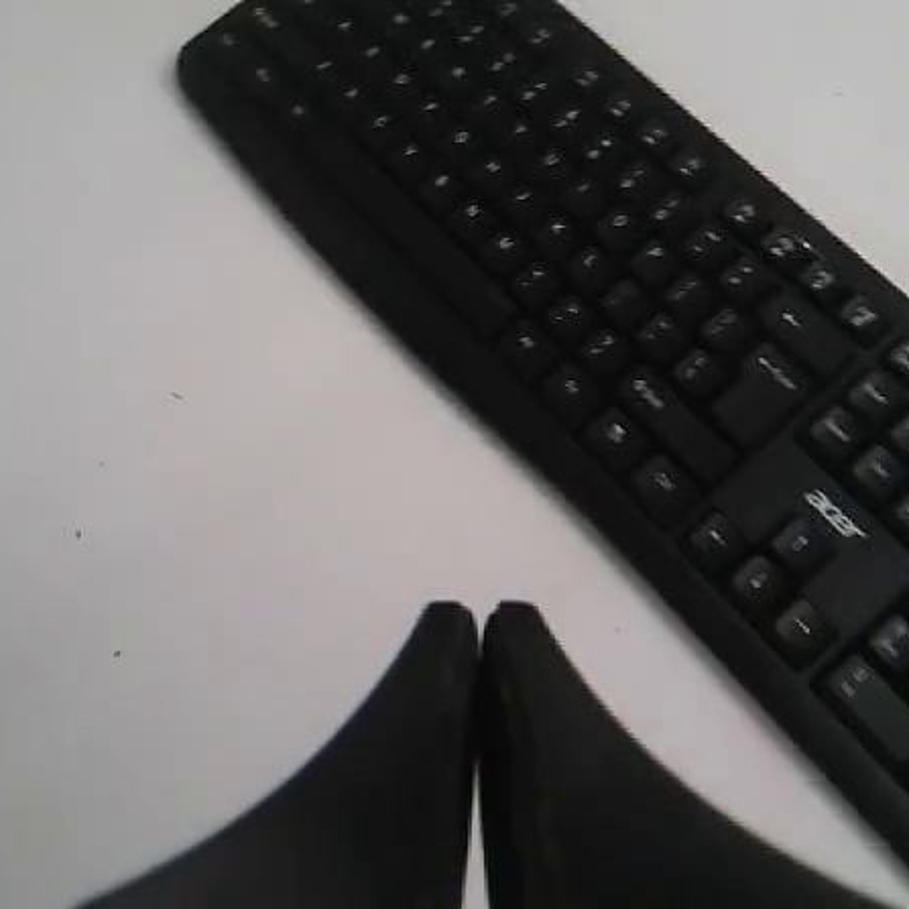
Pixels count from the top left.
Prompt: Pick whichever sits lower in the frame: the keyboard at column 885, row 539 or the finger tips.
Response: the finger tips

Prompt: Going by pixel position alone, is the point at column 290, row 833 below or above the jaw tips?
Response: below

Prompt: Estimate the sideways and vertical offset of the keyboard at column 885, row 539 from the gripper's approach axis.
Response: 5.7 inches to the right, 3.0 inches down

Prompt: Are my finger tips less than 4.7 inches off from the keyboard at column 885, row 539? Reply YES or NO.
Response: NO

